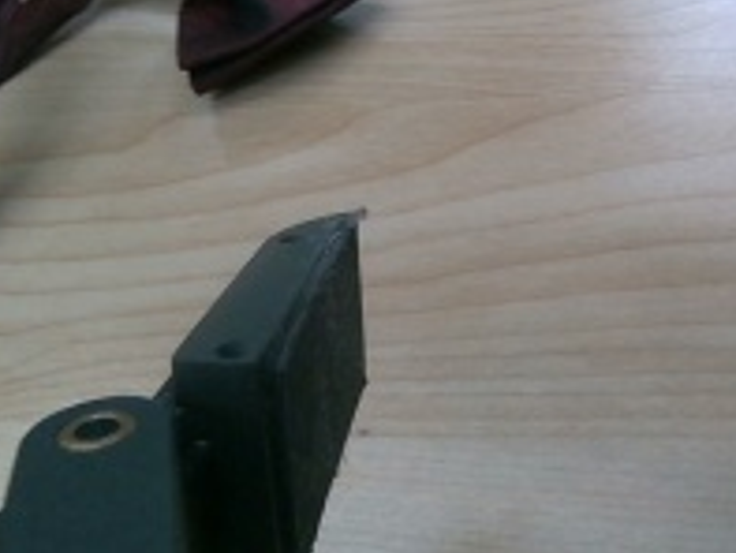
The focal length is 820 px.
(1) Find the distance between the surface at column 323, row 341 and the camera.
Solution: It's about 0.087 meters away.
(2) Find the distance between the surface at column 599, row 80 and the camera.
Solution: It's about 0.180 meters away.
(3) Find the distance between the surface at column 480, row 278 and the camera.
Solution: It's about 0.156 meters away.
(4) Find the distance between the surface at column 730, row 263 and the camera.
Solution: It's about 0.141 meters away.
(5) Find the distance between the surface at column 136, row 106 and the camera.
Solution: It's about 0.221 meters away.
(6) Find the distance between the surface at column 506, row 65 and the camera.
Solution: It's about 0.192 meters away.
